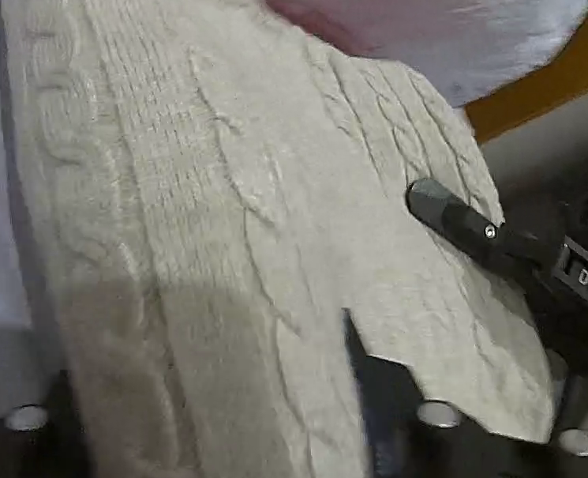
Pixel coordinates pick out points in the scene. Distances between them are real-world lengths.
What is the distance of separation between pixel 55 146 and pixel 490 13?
1.137ft

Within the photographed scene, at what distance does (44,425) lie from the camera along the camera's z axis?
77 millimetres

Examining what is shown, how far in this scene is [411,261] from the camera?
0.177 m

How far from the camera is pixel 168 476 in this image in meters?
0.075

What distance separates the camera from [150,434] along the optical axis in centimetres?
7.7

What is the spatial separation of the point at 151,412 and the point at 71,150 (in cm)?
5.4

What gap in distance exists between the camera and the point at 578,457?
0.076m

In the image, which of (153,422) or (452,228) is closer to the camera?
(153,422)

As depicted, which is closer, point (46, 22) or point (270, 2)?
point (46, 22)

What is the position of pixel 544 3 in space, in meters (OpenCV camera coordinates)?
(0.218, -0.189, 0.335)

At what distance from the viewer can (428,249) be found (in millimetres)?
191

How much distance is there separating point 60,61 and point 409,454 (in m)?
0.111

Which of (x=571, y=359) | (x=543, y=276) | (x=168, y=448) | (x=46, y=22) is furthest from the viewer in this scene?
(x=571, y=359)

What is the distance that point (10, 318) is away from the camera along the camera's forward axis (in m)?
0.106

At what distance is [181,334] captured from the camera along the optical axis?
3.30 inches

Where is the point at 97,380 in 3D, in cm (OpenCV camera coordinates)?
(-3.5, 2.7, 8.2)

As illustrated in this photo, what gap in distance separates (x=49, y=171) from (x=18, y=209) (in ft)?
0.119

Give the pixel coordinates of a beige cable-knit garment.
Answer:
(189, 193)
